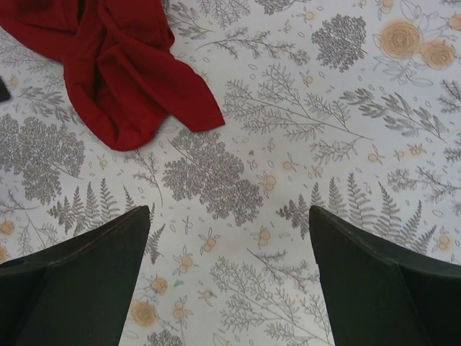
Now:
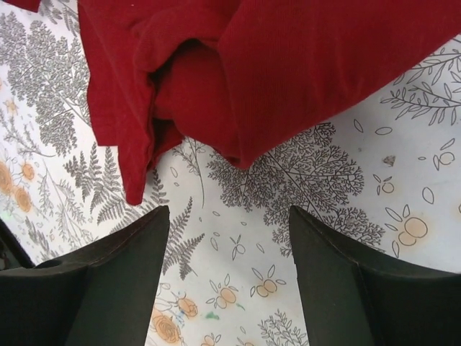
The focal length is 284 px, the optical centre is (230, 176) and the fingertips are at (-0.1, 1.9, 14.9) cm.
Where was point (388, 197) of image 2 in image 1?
[255, 169]
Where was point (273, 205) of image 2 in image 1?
[203, 191]
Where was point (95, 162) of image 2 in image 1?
[78, 200]
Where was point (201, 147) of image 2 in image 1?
[157, 170]
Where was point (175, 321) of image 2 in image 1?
[151, 303]
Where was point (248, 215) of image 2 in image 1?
[190, 201]
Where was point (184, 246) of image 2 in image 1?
[152, 238]
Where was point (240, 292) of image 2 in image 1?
[194, 255]
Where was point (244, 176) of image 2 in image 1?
[184, 180]
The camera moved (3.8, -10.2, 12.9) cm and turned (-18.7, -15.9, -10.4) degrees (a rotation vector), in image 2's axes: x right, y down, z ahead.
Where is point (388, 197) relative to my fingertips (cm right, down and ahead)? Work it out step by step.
Same point in image 1: (255, 169)
Lens distortion: small
With the camera's turn undone = (255, 169) rotated by (18.7, 15.9, 10.4) degrees = (354, 81)
Disparity in y = 81 - 197 = -116 px
Pixels from centre = 81 - 176 = -95 px
Depth = (focal length * move down - pixels from centre * move ahead) / disparity = (284 * (-10.2) - (-95) * 12.9) / (-116) = (-2896.8 - (-1225.5)) / (-116) = -1671.3 / (-116) = 14.4 cm
Right of the camera = (x - centre x) * depth / focal length = (388 - 230) * 14.4 / 284 = 8.0 cm
Down from the camera = (y - centre y) * depth / focal length = (197 - 176) * 14.4 / 284 = 1.1 cm
From the fingertips = (right, down, depth) - fingertips = (8.0, 1.1, 14.4) - (-0.1, 1.9, 14.9) = (8.1, -0.8, -0.5) cm
Is that point where the fingertips would close? no
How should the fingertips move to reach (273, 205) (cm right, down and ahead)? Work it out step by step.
Same point in image 1: (203, 191)
Lens distortion: small
With the camera's turn undone = (203, 191) rotated by (18.7, 15.9, 10.4) degrees = (290, 98)
Disparity in y = 98 - 205 = -107 px
Pixels from centre = 98 - 176 = -78 px
Depth = (focal length * move down - pixels from centre * move ahead) / disparity = (284 * (-10.2) - (-78) * 12.9) / (-107) = (-2896.8 - (-1006.2)) / (-107) = -1890.6 / (-107) = 17.7 cm
Right of the camera = (x - centre x) * depth / focal length = (273 - 230) * 17.7 / 284 = 2.7 cm
Down from the camera = (y - centre y) * depth / focal length = (205 - 176) * 17.7 / 284 = 1.8 cm
From the fingertips = (right, down, depth) - fingertips = (2.7, 1.8, 17.7) - (-0.1, 1.9, 14.9) = (2.8, -0.1, 2.8) cm
Is that point where the fingertips would close? no
